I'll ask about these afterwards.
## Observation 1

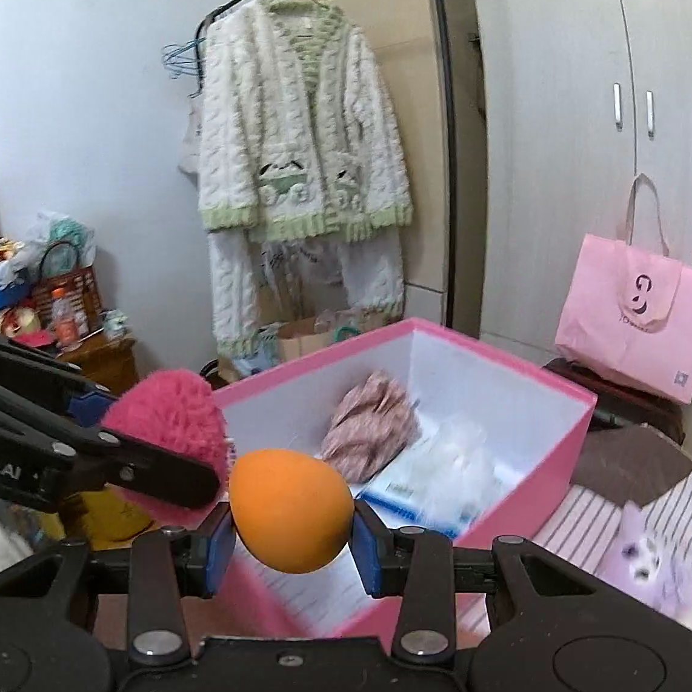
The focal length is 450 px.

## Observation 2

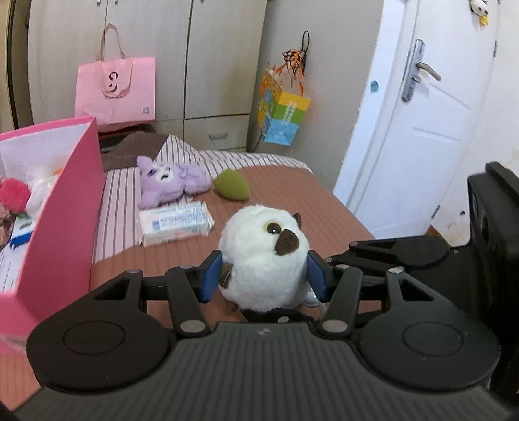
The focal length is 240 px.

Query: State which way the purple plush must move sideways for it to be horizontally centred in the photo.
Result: right
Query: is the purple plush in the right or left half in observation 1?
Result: right
